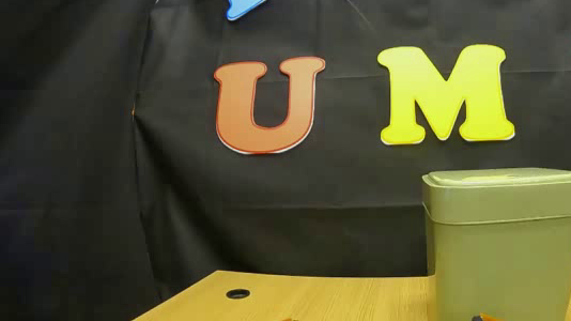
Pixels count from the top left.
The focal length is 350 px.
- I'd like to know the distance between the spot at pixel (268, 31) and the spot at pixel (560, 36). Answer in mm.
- About 783 mm
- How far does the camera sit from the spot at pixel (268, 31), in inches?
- About 34.4 in
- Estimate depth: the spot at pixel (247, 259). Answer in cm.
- About 82.5 cm
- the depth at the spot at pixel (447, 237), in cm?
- About 31.4 cm
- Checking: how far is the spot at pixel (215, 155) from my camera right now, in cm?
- About 86.1 cm
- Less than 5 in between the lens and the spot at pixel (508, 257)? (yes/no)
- No
